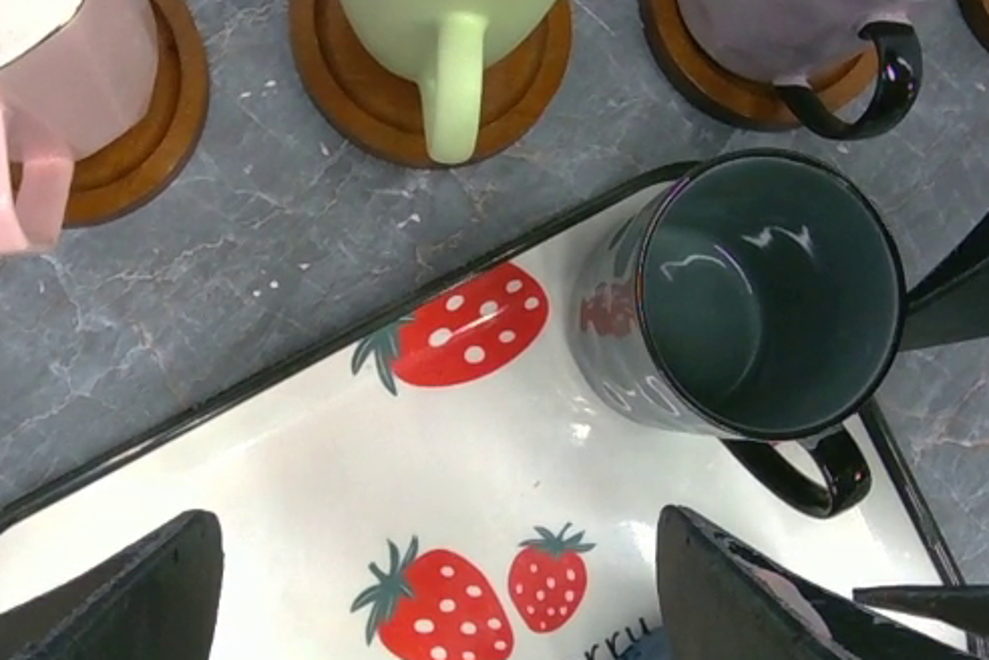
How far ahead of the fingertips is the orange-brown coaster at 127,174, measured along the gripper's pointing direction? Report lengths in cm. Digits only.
19.1
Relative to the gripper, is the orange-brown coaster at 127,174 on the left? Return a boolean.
true
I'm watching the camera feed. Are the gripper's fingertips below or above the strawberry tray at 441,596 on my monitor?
above
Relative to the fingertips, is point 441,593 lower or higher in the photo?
lower
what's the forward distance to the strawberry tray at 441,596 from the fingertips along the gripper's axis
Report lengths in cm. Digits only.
8.3
